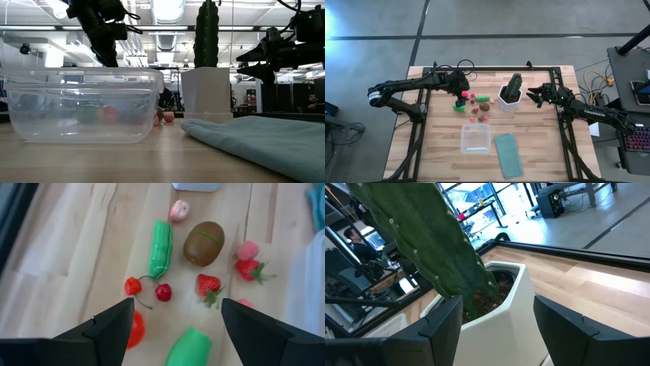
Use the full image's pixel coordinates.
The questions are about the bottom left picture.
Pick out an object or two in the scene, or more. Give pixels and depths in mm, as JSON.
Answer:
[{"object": "green pod", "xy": [160, 249], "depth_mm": 236}, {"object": "brown kiwi", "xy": [203, 243], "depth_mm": 221}]

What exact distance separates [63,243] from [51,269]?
1.74 inches

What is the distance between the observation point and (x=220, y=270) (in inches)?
10.15

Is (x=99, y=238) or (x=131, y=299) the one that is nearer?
(x=131, y=299)

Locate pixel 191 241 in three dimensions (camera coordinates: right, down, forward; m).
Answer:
(0.038, -0.047, 0.226)

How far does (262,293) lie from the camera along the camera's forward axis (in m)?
0.252

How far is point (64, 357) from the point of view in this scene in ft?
0.142

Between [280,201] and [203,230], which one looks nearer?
[203,230]

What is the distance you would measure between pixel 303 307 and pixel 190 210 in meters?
0.208

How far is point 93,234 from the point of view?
26.3 centimetres

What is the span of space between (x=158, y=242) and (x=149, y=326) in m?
0.122

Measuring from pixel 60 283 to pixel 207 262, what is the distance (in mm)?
220

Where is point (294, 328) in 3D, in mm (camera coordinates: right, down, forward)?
(53, 21, 66)

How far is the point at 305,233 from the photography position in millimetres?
271

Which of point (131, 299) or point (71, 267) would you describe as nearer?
point (131, 299)

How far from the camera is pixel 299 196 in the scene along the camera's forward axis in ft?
0.927

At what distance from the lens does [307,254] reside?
203 mm

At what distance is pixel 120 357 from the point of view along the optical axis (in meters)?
0.082
